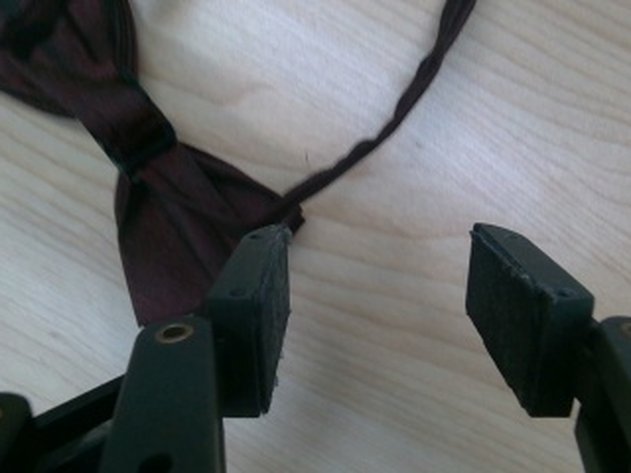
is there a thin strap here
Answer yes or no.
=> yes
